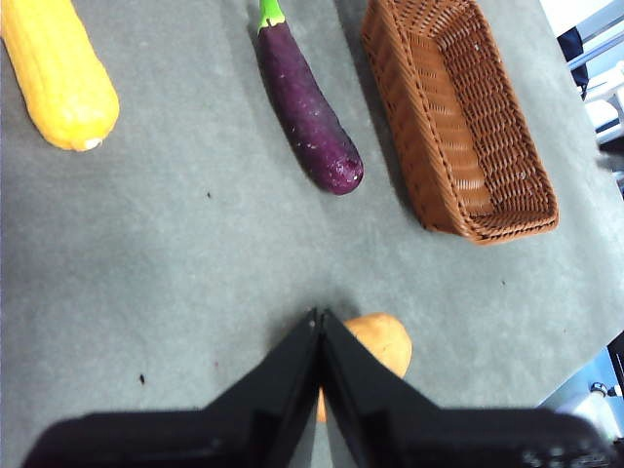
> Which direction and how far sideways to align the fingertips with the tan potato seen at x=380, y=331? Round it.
Approximately 4 cm right.
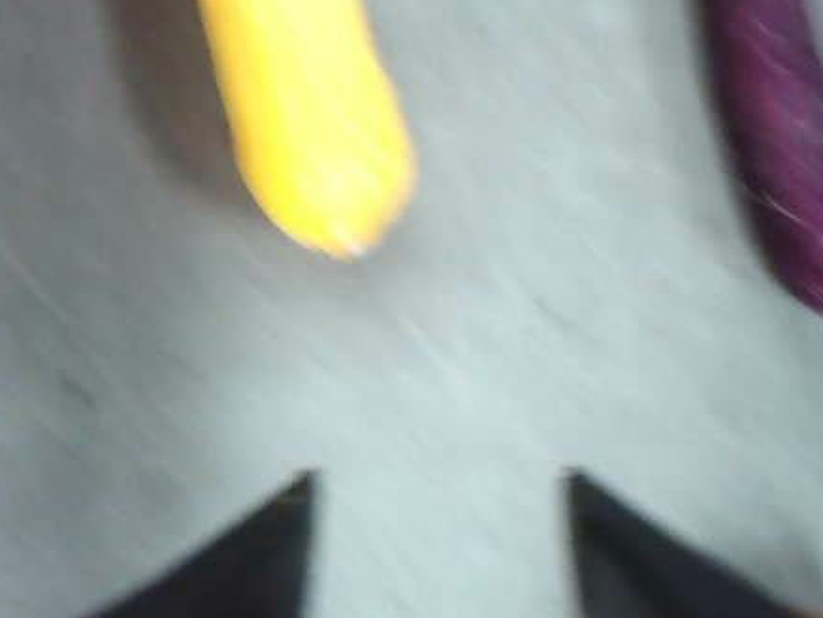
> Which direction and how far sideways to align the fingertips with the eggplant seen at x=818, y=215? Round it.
Approximately 13 cm right.
